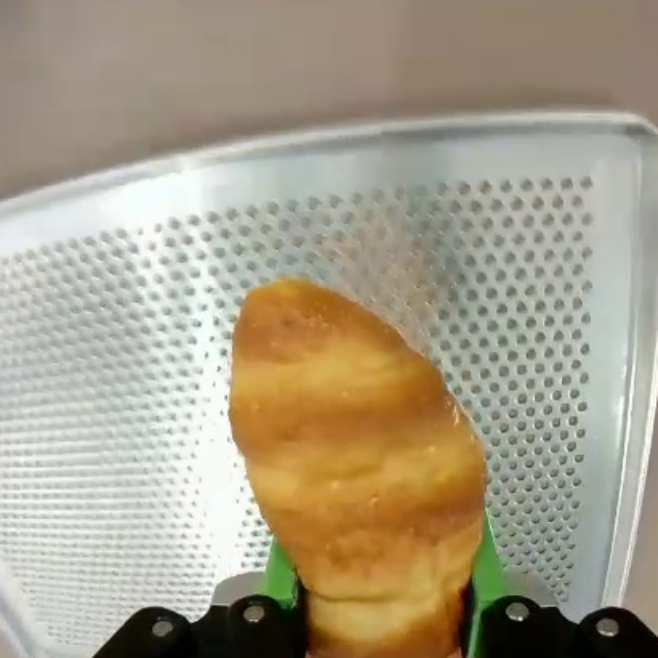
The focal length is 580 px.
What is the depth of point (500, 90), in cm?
19.6
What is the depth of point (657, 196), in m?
0.202
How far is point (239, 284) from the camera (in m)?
0.228
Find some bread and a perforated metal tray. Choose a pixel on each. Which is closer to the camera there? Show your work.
Bread: at (365, 457), depth ≈ 10.4 cm
Perforated metal tray: at (52, 324), depth ≈ 23.5 cm
Compare the depths: 10.4 < 23.5
Closer to the camera: bread
